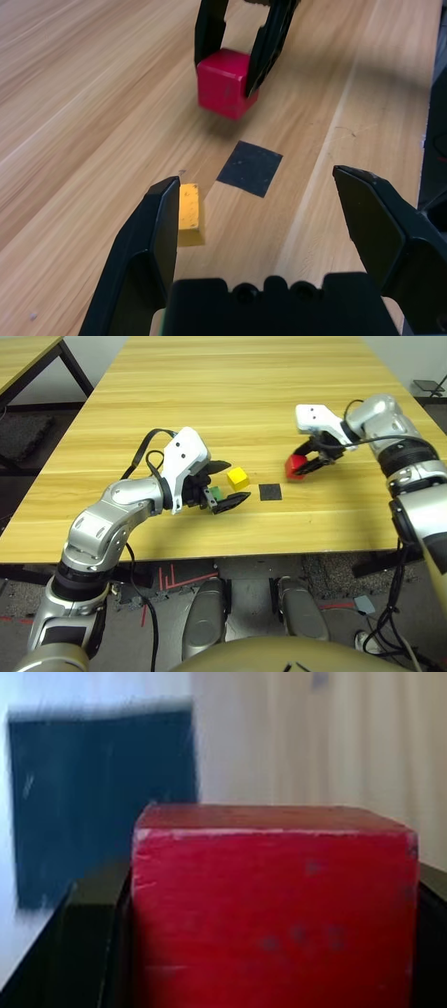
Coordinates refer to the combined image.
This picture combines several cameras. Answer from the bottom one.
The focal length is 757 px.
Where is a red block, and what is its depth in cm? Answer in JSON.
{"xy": [274, 951], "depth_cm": 11.0}
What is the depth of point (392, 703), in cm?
20.6
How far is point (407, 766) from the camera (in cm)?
20.4
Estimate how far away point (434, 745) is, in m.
0.205
